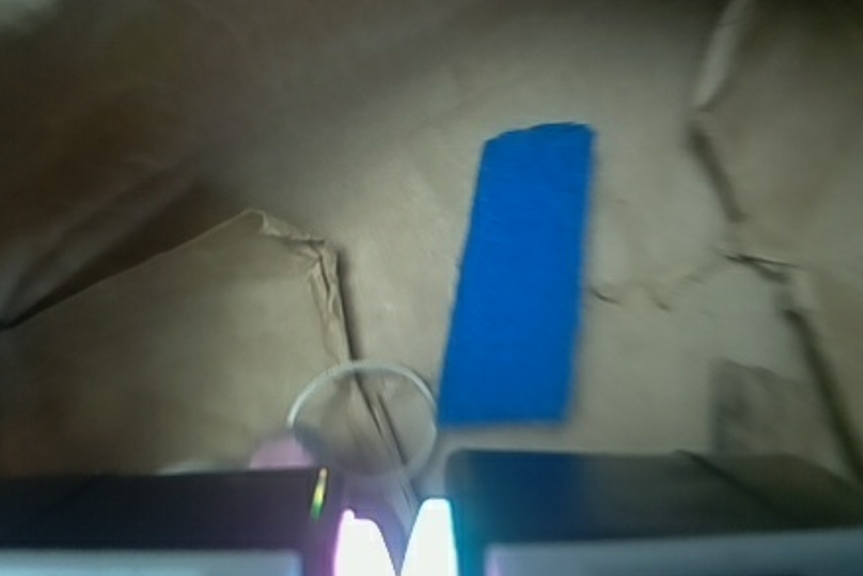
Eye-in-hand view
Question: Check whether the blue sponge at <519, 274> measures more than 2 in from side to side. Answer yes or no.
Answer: no

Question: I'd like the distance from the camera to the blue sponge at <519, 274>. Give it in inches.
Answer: 6.3 in

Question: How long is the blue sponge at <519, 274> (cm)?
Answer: 7.5 cm

